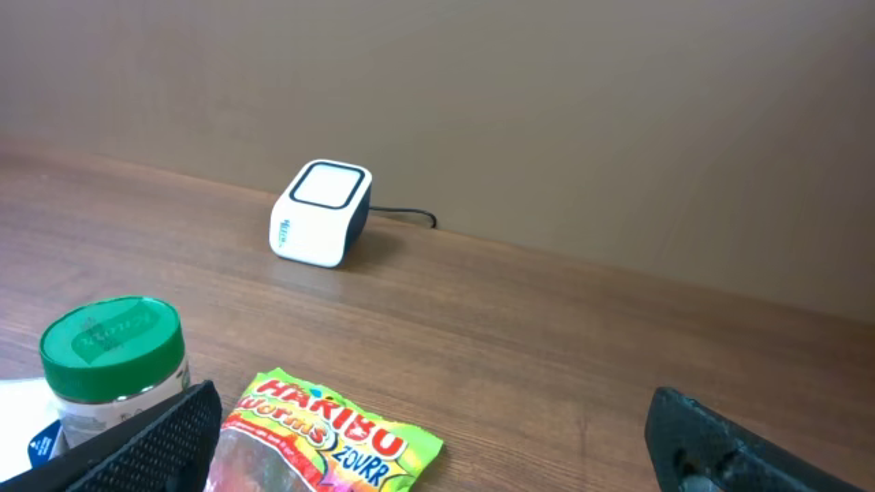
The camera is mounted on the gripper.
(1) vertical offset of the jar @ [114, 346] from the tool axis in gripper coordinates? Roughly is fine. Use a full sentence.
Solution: The TCP, moving up or down in the end effector's frame to center on the jar @ [114, 346], needs to go 3 inches down.
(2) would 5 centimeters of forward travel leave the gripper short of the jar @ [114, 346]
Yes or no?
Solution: Yes
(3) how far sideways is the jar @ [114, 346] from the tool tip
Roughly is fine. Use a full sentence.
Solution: The TCP must translate sideways to align with the jar @ [114, 346], by 7 inches left.
